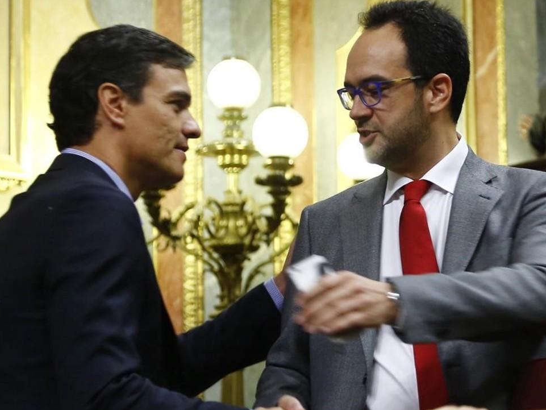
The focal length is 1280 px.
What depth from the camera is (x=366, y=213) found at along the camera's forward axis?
9.49 ft

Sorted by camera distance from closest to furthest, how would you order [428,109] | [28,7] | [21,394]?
[21,394], [428,109], [28,7]

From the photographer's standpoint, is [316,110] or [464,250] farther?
[316,110]

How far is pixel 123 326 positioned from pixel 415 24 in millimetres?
1071

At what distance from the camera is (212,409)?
2.44 metres

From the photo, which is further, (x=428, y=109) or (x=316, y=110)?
(x=316, y=110)

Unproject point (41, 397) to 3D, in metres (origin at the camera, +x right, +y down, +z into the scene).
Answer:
(-0.46, 0.38, 2.51)

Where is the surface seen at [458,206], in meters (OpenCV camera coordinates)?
(0.40, 0.00, 2.76)

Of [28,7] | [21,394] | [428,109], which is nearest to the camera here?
[21,394]

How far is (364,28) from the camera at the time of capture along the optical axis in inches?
121

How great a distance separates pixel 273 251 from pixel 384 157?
13.3 feet

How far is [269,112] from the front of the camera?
5.75 meters

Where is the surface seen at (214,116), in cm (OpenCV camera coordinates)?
(-32, -48, 697)

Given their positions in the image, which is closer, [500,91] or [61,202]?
[61,202]

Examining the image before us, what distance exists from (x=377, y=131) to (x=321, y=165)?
401 cm

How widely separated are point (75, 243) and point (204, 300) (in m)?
4.35

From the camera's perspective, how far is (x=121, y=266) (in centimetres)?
247

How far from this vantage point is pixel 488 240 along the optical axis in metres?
2.72

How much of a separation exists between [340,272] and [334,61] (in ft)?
15.2

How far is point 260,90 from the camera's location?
275 inches

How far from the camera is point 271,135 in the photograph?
5.67 meters

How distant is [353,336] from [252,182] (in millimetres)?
4660

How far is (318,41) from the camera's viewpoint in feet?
23.1
